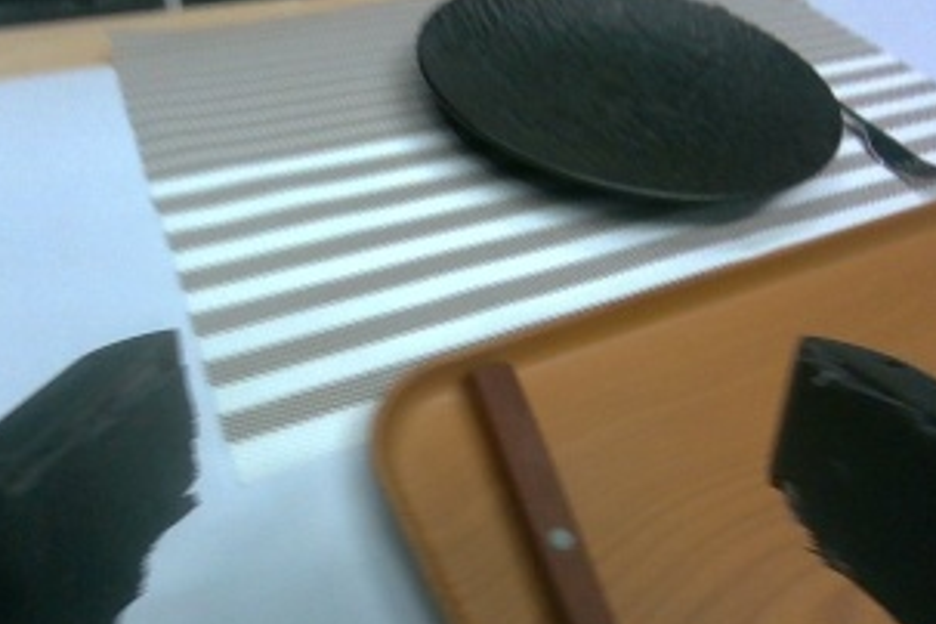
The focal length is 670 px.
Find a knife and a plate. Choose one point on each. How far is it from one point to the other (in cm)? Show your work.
Knife: at (508, 434), depth ~ 20.1 cm
Plate: at (610, 78), depth ~ 35.0 cm
Difference in the image plane ~ 18.1 cm
Depth difference = 35.0 - 20.1 = 14.9 cm
Straight-line distance = sqrt(difference in the image plane**2 + depth difference**2) = sqrt(18.1**2 + 14.9**2) = 23.4 cm
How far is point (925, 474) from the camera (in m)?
0.069
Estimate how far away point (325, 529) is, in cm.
18.9
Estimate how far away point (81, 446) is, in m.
0.067
